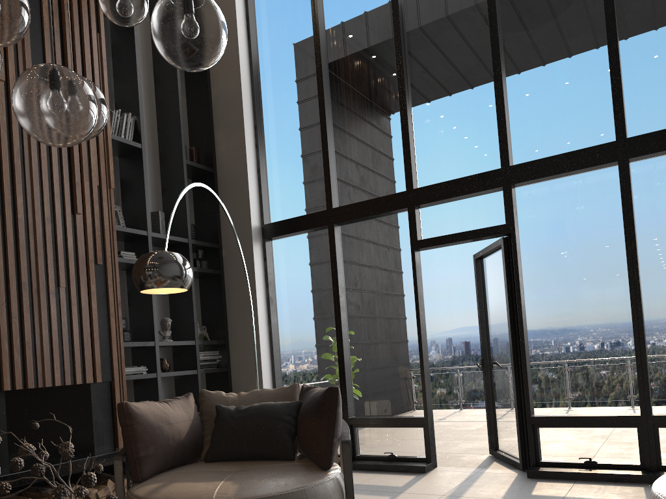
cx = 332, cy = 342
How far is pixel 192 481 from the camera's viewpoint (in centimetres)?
326

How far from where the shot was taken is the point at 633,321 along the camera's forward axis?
4.20 metres

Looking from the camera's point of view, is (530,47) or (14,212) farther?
(530,47)

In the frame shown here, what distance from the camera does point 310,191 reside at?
5818 millimetres

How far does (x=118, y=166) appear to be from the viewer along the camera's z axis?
215 inches

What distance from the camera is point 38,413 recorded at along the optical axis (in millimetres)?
4396

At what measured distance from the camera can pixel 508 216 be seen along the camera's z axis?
15.3 feet

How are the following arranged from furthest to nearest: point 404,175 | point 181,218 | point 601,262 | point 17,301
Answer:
point 181,218, point 404,175, point 601,262, point 17,301

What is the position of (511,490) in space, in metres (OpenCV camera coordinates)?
(1.30, 1.08, 4.15)

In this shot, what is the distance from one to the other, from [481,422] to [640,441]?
12.5ft

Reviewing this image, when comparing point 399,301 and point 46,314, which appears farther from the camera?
point 399,301

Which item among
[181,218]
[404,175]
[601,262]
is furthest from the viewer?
[181,218]

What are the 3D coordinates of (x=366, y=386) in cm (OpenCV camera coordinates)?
(32, 43, 551)

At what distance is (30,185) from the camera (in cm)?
417

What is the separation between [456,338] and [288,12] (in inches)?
716

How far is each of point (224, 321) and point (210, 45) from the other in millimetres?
4413

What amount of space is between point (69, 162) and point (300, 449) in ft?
9.47

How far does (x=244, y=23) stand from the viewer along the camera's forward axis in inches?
238

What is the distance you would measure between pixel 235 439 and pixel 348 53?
13.0 feet

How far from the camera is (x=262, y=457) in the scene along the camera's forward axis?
3767 millimetres

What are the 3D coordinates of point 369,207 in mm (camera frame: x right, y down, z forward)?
(339, -1264, 5346)

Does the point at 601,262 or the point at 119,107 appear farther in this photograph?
the point at 119,107

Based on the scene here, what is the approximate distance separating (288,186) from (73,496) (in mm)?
3595
